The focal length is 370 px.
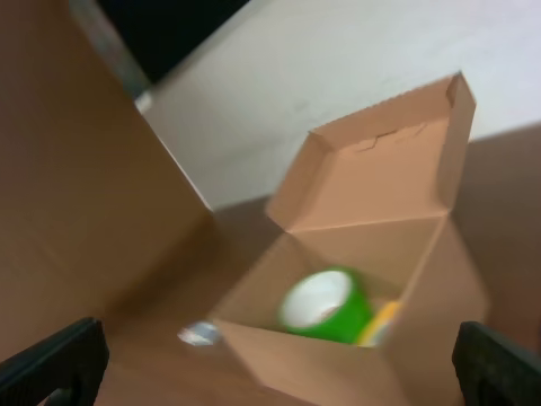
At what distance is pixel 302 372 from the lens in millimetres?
295

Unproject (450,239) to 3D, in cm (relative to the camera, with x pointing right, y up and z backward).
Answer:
(13.3, -2.7, -26.6)

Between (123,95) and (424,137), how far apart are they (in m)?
0.896

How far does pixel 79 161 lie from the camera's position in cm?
92.7

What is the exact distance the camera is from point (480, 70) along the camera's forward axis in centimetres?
51.1

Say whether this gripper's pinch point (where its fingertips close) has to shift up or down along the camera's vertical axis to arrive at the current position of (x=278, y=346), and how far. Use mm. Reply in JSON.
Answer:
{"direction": "down", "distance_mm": 77}

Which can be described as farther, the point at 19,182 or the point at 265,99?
the point at 19,182

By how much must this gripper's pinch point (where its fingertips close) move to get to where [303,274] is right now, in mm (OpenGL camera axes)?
(36, -48, -327)

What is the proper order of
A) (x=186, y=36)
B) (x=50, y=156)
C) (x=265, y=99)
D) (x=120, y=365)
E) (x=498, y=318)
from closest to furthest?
(x=498, y=318) → (x=120, y=365) → (x=265, y=99) → (x=186, y=36) → (x=50, y=156)

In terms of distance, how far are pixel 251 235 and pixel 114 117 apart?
54.3 centimetres

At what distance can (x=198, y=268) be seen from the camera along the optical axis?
0.763 m

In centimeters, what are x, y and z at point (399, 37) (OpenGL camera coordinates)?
(19.7, 25.1, -54.7)

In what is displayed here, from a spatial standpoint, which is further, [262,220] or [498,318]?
[262,220]

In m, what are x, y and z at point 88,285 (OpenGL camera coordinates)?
(-0.439, -0.200, -0.894)

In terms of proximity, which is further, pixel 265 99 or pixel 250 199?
pixel 250 199

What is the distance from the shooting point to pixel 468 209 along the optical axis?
44.1 centimetres

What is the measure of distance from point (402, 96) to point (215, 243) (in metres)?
0.572

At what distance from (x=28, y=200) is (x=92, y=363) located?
2.973 ft

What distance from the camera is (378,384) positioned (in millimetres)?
231

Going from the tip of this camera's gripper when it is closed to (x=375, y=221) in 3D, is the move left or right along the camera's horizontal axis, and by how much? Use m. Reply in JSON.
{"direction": "right", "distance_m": 0.097}

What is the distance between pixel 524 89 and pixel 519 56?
4.7cm

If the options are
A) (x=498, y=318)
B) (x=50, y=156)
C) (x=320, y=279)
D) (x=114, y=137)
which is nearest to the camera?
(x=498, y=318)

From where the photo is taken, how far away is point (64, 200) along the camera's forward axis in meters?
0.892

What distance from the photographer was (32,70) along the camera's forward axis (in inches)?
34.86

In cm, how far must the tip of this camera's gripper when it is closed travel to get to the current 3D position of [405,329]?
16.0

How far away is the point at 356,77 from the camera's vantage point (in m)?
0.623

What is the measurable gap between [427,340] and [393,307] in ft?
0.366
